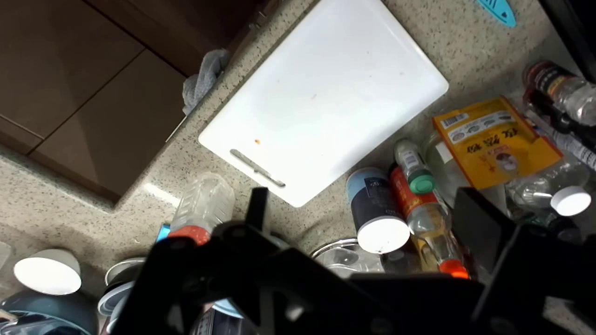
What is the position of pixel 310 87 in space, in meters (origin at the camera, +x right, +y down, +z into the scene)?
(0.016, -0.132, 0.558)

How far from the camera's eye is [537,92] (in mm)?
555

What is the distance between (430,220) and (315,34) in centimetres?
33.8

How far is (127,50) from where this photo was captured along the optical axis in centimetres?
116.1

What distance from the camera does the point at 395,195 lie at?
2.042 feet

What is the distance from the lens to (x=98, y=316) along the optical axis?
816mm

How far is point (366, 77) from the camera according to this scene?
21.67 inches

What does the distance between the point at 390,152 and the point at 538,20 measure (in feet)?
0.987

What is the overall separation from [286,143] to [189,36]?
3.011ft

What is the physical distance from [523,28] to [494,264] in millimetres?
534

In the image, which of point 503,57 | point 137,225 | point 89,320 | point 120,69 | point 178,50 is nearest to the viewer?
point 503,57

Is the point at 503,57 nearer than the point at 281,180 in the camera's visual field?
Yes

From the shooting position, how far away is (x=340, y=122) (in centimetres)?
59.6

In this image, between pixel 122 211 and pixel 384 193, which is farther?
pixel 122 211

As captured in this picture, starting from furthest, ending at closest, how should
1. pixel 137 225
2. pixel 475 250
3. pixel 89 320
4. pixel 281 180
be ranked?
pixel 89 320, pixel 137 225, pixel 281 180, pixel 475 250

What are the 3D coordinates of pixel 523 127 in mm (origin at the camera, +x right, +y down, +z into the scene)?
(340, -62, 520)

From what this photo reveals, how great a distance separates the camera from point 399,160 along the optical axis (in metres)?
0.606

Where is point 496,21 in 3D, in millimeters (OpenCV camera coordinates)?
(295, -221, 513)

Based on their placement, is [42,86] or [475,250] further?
[42,86]

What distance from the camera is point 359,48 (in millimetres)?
522

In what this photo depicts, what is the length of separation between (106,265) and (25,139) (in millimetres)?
325

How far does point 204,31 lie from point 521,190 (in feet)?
3.887

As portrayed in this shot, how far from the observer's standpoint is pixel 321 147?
0.627 m
